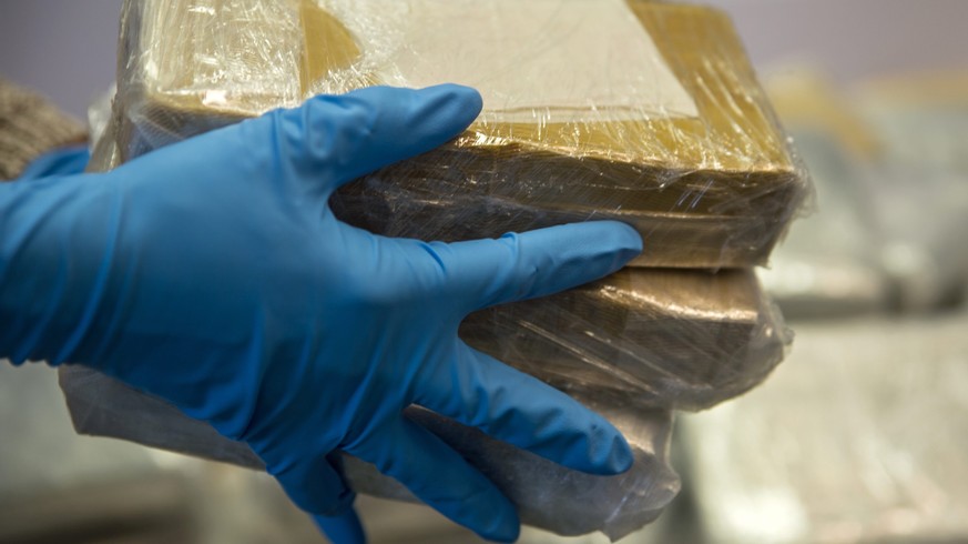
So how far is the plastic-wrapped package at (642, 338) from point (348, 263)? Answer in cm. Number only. 11.0
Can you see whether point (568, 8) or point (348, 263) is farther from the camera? point (568, 8)
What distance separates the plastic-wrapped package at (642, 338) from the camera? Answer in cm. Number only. 41.0
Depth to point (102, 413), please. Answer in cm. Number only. 43.0
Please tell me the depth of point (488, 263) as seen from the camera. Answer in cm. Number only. 38.3
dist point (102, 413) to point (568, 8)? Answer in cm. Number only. 22.7
